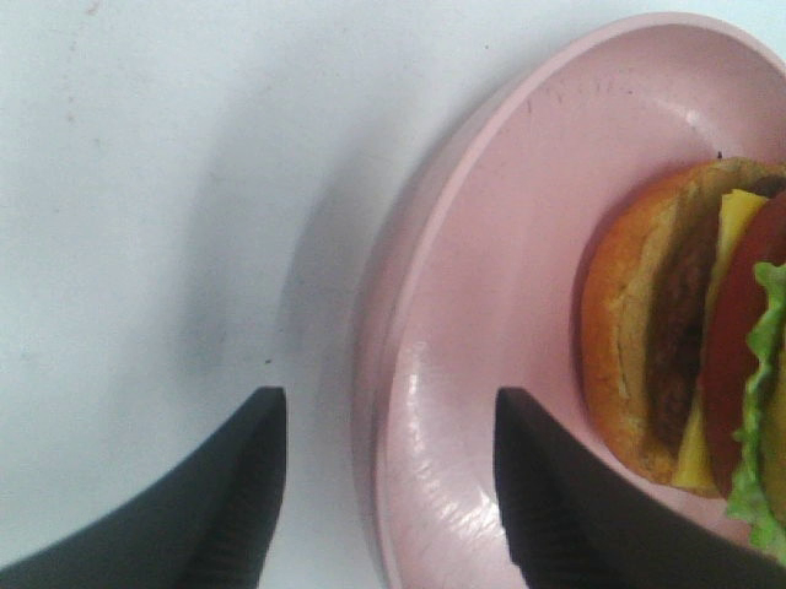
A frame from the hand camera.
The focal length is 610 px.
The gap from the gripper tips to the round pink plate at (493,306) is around 7 cm.
